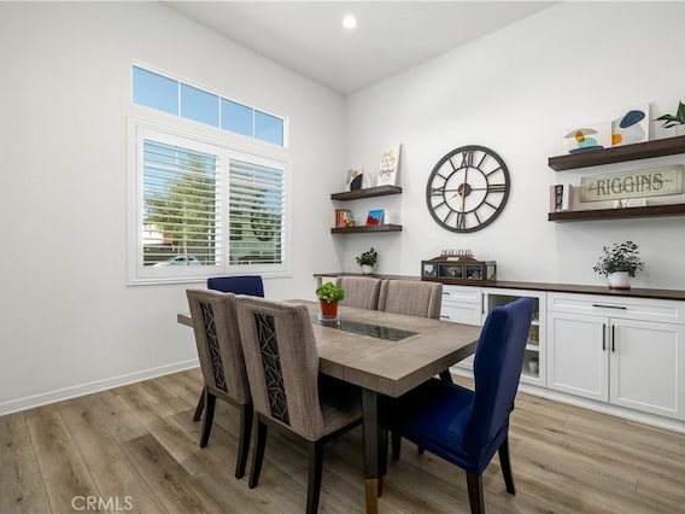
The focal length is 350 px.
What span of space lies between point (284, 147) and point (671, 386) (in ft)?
13.9

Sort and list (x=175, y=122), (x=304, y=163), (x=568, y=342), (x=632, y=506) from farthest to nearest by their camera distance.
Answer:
1. (x=304, y=163)
2. (x=175, y=122)
3. (x=568, y=342)
4. (x=632, y=506)

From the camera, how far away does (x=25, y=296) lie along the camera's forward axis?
2650 mm

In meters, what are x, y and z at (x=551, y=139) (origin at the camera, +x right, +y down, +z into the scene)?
(1.96, -1.10, 3.20)

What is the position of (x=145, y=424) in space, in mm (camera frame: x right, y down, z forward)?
(-1349, 1145, 2419)

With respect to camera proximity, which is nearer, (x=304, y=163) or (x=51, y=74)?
(x=51, y=74)

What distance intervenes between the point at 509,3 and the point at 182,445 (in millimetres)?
4446

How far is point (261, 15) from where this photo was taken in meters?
3.39

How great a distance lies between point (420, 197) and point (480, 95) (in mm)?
1241

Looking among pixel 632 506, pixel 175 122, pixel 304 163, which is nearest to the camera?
pixel 632 506

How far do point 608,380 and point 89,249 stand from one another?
4181 mm

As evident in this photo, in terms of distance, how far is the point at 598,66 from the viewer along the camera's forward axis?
296 centimetres

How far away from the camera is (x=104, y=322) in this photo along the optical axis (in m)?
3.01

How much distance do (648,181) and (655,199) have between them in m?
0.16

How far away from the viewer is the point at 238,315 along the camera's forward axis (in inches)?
67.5

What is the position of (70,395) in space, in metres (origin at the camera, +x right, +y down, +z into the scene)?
(-2.17, 1.10, 2.83)

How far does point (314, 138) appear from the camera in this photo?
15.5 ft

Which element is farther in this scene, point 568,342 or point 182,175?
point 182,175

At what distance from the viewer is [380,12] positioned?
10.9 feet

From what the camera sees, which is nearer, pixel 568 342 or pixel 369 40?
pixel 568 342

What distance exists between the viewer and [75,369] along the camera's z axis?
2.87m

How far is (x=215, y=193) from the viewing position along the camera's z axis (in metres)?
3.75

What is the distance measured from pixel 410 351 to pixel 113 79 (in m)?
3.33
